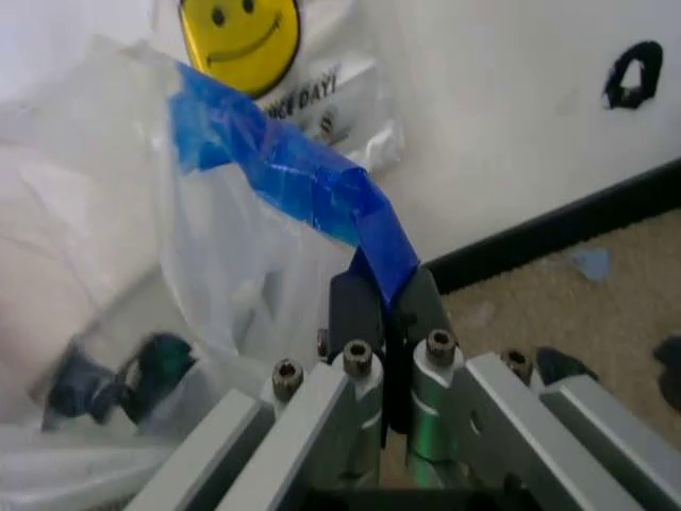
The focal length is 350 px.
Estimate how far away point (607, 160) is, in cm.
43.3
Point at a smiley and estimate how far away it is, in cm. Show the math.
Position in the image: (242, 42)
Edges: (187, 49), (297, 49)
Apparent span = 297 - 187 = 110 px
True span: about 12.8 cm
Depth = focal length * true span / apparent span = 350 * 12.8 / 110 = 40.7 cm
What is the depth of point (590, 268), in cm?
43.7
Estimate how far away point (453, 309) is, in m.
0.51
